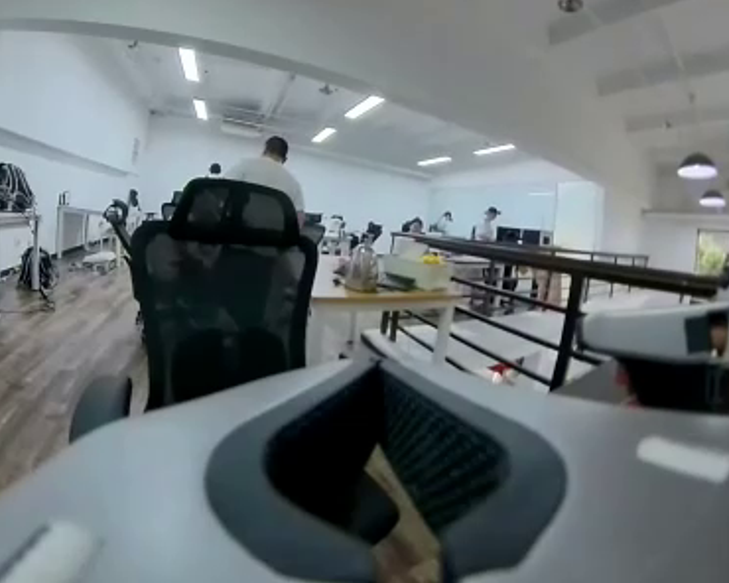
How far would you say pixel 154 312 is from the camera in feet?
2.27

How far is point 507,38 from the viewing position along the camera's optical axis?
93.53 inches

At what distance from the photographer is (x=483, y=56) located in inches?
90.97

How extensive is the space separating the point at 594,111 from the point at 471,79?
2.99 metres

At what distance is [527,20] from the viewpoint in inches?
90.15

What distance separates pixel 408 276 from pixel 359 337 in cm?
133.9

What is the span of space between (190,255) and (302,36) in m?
1.94

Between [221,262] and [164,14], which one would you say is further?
[164,14]

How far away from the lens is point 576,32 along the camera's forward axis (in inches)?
85.25

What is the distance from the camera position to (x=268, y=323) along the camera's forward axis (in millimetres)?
872

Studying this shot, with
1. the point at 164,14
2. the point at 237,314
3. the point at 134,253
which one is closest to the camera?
the point at 134,253

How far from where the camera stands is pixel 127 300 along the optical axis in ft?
8.86

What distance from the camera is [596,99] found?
336.4cm

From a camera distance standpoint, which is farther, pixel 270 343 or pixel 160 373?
pixel 270 343

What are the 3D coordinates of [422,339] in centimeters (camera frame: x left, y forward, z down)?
(-44.1, 230.9, 37.7)

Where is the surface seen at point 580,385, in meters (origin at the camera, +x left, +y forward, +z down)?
(-0.535, 0.670, 0.264)

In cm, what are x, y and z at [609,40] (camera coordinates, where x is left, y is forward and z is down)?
(-313.9, 215.1, -290.1)

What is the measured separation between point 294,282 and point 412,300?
702 millimetres

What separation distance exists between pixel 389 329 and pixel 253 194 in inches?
81.07

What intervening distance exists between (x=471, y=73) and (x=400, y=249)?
2.09 metres

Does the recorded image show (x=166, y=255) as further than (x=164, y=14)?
No

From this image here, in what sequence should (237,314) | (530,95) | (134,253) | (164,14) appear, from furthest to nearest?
(530,95), (164,14), (237,314), (134,253)

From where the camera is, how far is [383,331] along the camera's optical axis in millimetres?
2723
